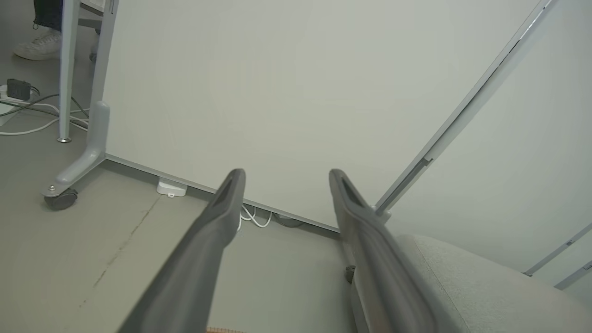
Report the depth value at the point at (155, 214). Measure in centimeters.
70 centimeters
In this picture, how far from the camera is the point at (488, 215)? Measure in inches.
38 inches
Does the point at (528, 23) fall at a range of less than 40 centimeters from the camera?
no
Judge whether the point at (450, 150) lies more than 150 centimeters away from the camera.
no
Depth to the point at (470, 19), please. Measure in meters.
0.59 meters
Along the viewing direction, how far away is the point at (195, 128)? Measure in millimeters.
681 millimeters
